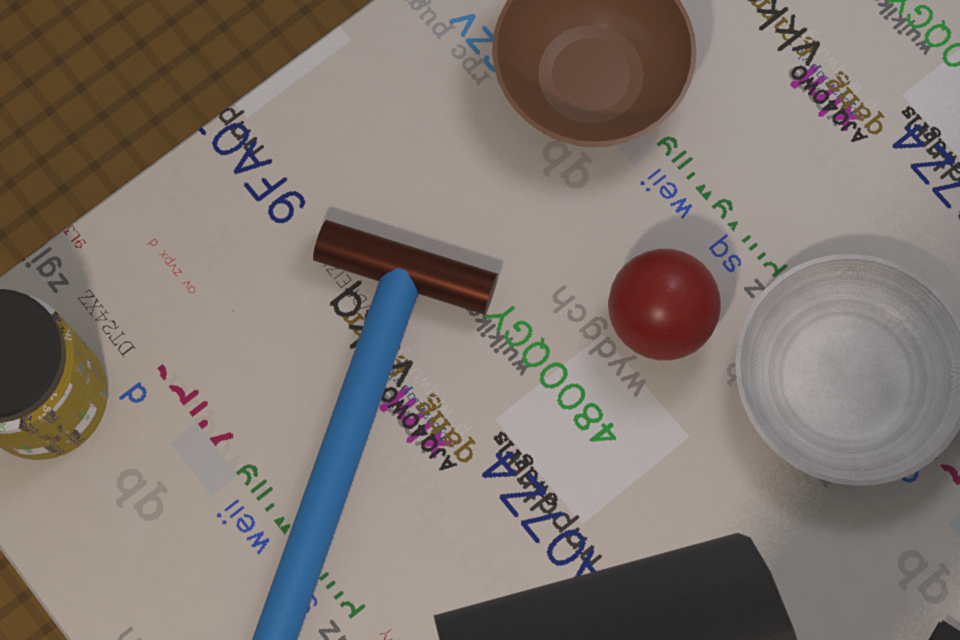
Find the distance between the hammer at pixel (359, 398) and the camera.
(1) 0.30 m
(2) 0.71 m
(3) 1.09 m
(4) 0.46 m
3

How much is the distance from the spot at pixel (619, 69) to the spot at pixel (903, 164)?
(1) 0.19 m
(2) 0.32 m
1

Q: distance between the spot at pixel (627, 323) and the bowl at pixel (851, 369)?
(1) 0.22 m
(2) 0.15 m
2

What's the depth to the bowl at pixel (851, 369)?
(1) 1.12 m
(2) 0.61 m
1

